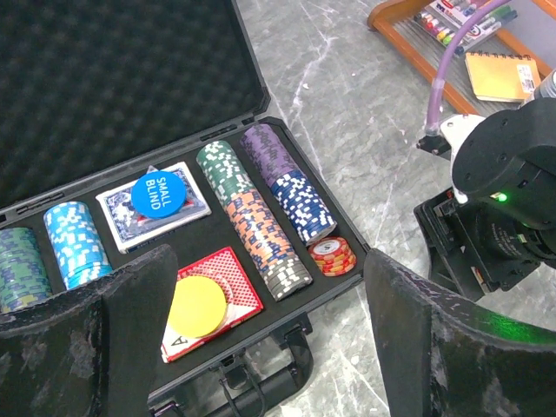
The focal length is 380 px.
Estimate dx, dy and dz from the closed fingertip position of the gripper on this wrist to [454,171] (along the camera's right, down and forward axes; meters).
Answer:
(0.122, -0.043, 0.100)

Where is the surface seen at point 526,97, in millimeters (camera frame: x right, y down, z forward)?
(349, -155, 515)

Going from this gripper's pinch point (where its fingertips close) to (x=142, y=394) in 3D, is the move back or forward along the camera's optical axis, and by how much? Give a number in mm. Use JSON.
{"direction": "back", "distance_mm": 36}

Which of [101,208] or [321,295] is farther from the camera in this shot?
[101,208]

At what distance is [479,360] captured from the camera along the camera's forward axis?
0.061 m

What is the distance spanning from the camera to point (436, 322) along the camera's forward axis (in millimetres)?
79

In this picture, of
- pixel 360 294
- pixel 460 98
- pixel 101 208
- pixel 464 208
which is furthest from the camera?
pixel 460 98

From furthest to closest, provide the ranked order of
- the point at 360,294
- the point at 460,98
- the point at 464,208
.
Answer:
1. the point at 460,98
2. the point at 360,294
3. the point at 464,208

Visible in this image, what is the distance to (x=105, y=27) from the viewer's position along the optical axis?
1.235 feet

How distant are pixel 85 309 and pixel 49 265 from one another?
0.988 ft

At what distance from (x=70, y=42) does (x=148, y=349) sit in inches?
14.24

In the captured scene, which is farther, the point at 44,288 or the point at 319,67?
the point at 319,67

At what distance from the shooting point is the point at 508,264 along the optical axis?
315mm

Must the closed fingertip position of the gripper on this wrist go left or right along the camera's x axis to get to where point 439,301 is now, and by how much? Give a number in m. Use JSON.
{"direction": "right", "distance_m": 0.043}

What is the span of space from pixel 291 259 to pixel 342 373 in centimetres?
12.8

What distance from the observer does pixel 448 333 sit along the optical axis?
0.073 meters

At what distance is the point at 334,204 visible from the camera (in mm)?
386

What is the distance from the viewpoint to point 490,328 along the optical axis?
0.071m

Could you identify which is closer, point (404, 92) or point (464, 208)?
point (464, 208)

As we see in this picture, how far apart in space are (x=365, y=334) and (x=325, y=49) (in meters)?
0.411

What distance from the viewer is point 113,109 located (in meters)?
0.390

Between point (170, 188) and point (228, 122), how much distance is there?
11.3 centimetres

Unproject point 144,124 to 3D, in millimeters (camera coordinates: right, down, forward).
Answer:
(-142, -89, 402)

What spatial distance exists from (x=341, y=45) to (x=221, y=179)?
0.332m

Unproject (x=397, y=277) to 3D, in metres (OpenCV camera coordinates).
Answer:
(0.035, 0.020, 0.108)

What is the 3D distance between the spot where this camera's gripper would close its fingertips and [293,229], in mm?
221

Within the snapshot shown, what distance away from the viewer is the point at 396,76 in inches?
21.57
